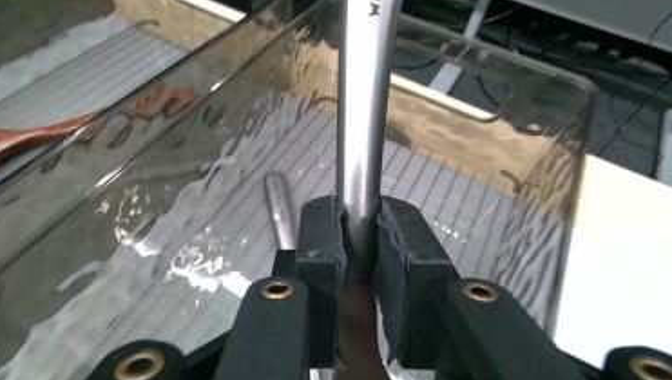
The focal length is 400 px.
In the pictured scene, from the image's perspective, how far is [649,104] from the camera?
1442 mm

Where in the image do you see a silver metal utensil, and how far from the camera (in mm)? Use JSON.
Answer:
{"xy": [366, 118], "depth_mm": 95}

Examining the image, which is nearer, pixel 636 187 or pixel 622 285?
pixel 622 285

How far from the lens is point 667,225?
255 mm

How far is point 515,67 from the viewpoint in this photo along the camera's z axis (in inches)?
8.40

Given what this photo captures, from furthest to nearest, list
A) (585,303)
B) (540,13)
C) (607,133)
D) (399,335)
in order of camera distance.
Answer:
(540,13) → (607,133) → (585,303) → (399,335)

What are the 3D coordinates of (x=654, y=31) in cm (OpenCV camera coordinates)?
(96.0, -47.8, 124.3)

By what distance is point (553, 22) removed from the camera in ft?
5.299

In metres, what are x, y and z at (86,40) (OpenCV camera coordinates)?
(-0.194, -0.116, 0.297)

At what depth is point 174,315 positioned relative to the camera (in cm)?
18.1

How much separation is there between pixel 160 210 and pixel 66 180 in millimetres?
39

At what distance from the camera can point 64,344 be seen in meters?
0.168

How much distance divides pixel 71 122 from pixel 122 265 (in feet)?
0.417

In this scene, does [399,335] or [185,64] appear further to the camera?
[185,64]

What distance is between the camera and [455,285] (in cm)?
7.0

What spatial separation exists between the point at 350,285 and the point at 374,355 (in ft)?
0.056

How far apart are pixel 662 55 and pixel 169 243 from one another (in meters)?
1.922

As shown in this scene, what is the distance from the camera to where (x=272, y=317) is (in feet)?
0.198
